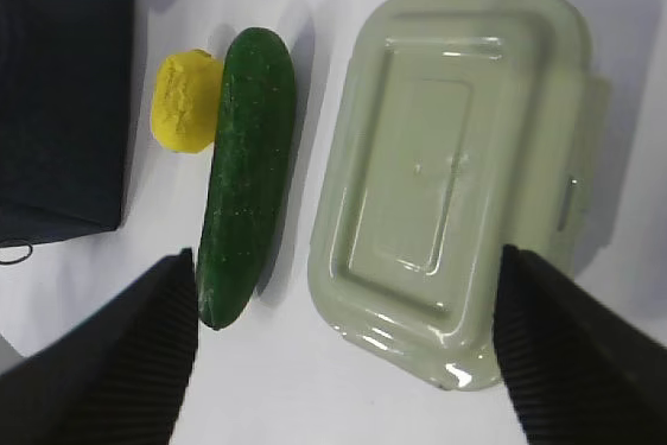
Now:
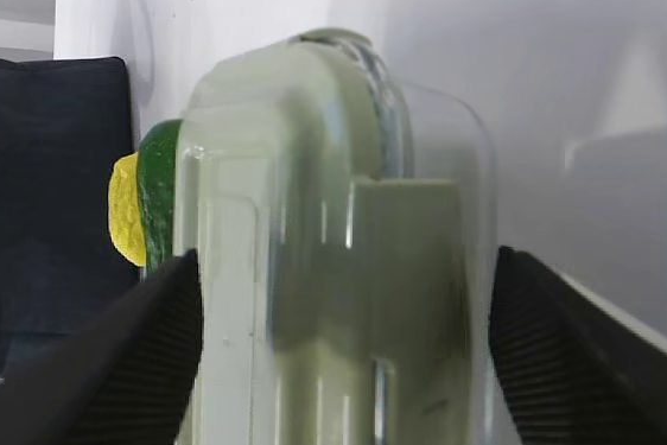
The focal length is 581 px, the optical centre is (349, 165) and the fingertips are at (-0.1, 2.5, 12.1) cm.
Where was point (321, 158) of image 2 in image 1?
[556, 58]
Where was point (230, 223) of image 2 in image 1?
[437, 98]
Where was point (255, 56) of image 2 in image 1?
out of view
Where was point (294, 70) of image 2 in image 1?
[536, 2]
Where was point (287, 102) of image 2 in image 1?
[532, 21]
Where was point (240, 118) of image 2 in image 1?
[472, 28]
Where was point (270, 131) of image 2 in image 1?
[515, 38]
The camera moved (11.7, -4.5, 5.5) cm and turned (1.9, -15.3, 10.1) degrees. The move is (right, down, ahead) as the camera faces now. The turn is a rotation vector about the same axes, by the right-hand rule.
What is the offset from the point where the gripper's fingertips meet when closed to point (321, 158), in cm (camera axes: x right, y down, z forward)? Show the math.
Match in image 1: (556, 58)
Lens distortion: small
Without the rotation = (556, 58) rotated by (-1.9, 15.3, -10.1) degrees = (726, 10)
Parallax in x = 726 - 321 = 405 px
Pixels from centre = 726 - 349 = 377 px
Depth = (focal length × move right - pixels from centre × move ahead) / parallax = (581 × 11.7 - 377 × 5.5) / 405 = (6797.7 - 2073.5) / 405 = 4724.2 / 405 = 11.7 cm
Right of the camera = (x - centre x) × depth / focal length = (321 - 349) × 11.7 / 581 = -0.6 cm
Down from the camera = (y - centre y) × depth / focal length = (158 - 165) × 11.7 / 581 = -0.1 cm
Offset = (right, down, depth) - fingertips = (-0.6, -0.1, 11.7) - (-0.1, 2.5, 12.1) = (-0.5, -2.6, -0.4) cm
Between the fingers? no
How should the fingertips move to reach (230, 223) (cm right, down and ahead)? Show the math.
Match in image 1: (437, 98)
Lens distortion: small
Without the rotation = (437, 98) rotated by (-1.9, 15.3, -10.1) degrees = (592, 83)
Parallax in x = 592 - 230 = 362 px
Pixels from centre = 592 - 349 = 243 px
Depth = (focal length × move right - pixels from centre × move ahead) / parallax = (581 × 11.7 - 243 × 5.5) / 362 = (6797.7 - 1336.5) / 362 = 5461.2 / 362 = 15.1 cm
Right of the camera = (x - centre x) × depth / focal length = (230 - 349) × 15.1 / 581 = -3.1 cm
Down from the camera = (y - centre y) × depth / focal length = (223 - 165) × 15.1 / 581 = 1.5 cm
Offset = (right, down, depth) - fingertips = (-3.1, 1.5, 15.1) - (-0.1, 2.5, 12.1) = (-3.0, -1.0, 3.0) cm
Between the fingers? no
